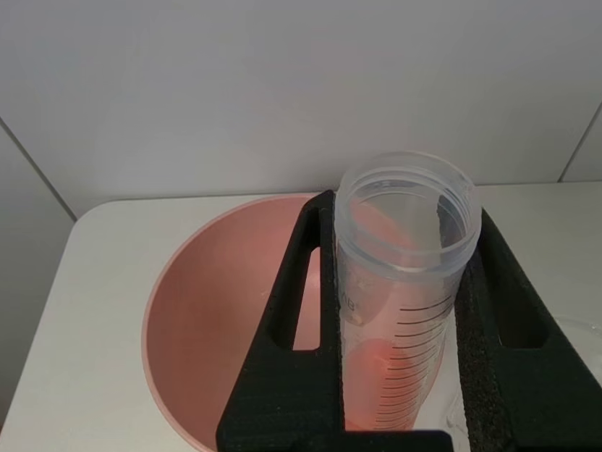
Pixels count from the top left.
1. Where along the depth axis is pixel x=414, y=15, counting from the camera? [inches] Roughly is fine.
I'd estimate 10 in.
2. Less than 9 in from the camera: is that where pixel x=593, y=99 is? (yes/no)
no
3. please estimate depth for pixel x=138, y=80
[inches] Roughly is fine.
Maybe 11 in.
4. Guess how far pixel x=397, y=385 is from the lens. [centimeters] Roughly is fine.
13 cm or so.
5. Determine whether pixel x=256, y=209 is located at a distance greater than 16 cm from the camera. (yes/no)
yes
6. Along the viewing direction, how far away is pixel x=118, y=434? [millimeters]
It's about 286 mm away.
